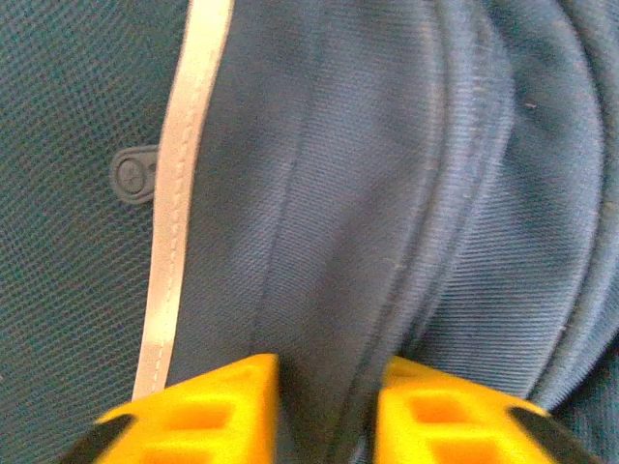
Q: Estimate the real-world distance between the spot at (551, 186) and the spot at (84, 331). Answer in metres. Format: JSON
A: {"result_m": 0.12}
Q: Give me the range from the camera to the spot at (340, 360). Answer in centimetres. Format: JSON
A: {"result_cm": 8}
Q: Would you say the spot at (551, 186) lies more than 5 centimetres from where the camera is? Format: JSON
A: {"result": true}
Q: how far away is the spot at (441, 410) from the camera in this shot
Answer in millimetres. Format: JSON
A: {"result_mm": 71}
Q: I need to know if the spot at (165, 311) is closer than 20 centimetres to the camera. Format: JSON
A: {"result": true}
